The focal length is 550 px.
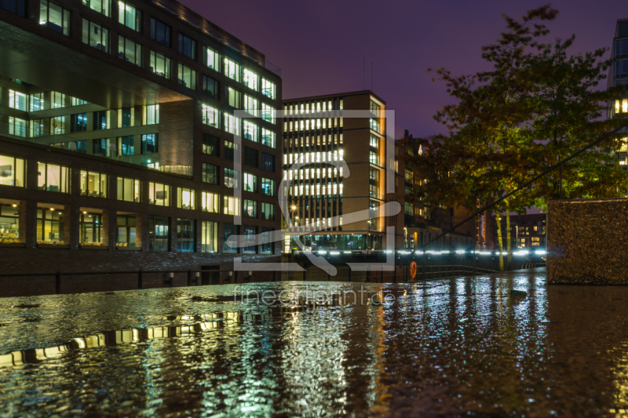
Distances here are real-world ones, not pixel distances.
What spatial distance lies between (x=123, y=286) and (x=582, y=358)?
4072 centimetres

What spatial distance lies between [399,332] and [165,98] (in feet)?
165

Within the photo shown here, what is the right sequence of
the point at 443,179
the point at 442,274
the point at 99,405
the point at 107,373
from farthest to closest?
the point at 442,274 > the point at 443,179 > the point at 107,373 > the point at 99,405

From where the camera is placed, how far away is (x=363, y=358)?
5430 millimetres

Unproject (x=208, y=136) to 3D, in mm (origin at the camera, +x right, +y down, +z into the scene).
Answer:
(-10968, -7502, 57094)

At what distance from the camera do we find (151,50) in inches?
1954

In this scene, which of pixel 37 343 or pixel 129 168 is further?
pixel 129 168

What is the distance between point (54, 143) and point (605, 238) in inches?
1445

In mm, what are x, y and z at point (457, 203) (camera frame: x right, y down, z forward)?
(5588, -214, 21438)

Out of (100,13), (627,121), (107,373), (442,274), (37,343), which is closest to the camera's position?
(107,373)

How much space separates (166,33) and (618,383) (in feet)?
176

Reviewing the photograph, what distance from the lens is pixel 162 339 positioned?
22.7 feet

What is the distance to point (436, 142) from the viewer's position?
22.0 meters

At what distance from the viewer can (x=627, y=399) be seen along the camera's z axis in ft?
12.5

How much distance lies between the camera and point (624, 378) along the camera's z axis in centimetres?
444

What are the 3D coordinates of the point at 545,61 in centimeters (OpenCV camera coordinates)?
(934, -594, 2212)

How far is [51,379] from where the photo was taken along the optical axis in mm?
4637

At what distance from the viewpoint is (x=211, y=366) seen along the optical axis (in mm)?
5125

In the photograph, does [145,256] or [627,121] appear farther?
[145,256]

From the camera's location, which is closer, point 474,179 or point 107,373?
point 107,373

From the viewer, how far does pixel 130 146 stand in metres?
55.4

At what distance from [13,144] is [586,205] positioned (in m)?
35.3

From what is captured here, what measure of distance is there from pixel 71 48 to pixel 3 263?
54.5ft
